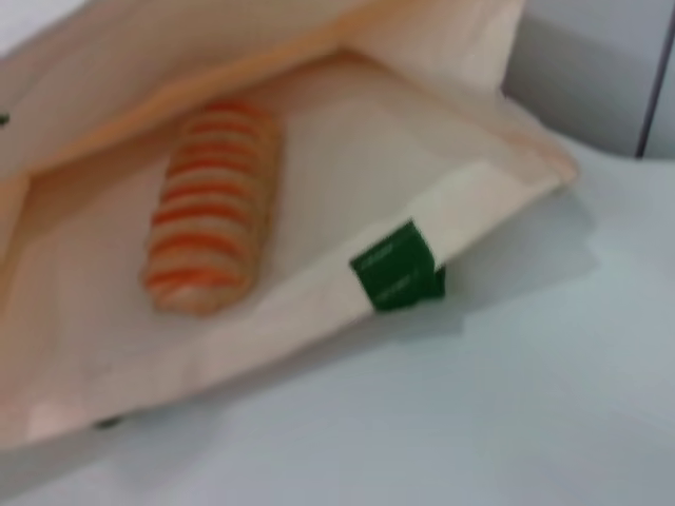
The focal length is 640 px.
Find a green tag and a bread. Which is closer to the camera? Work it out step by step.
Green tag: pixel (399, 266), depth ~ 31.0 cm
Bread: pixel (210, 203), depth ~ 34.2 cm
Compare the depths: 31.0 < 34.2
Answer: green tag
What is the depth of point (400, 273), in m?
0.31
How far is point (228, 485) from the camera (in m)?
0.29
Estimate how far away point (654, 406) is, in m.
0.27
